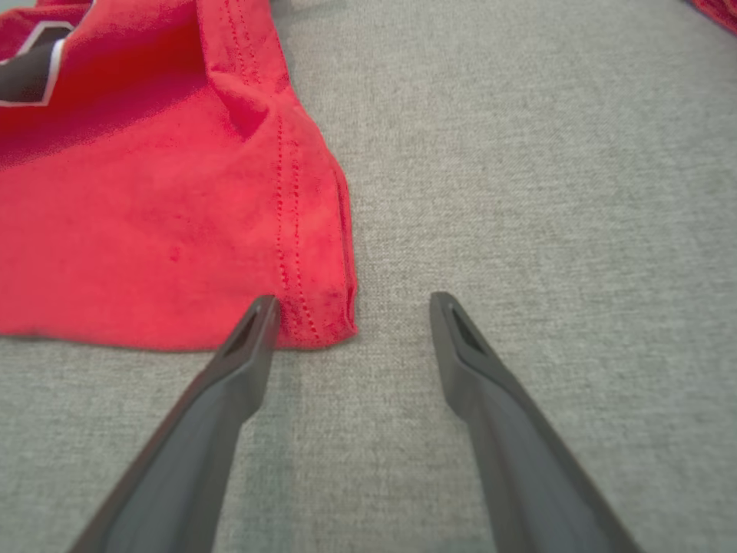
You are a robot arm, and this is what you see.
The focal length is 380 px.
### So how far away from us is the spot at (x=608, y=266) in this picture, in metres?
0.11 m

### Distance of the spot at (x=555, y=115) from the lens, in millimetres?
142 mm

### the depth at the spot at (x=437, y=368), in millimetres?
95 mm

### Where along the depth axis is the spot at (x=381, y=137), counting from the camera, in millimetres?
145 mm

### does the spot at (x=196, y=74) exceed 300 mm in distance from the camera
no

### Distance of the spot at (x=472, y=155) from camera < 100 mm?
no

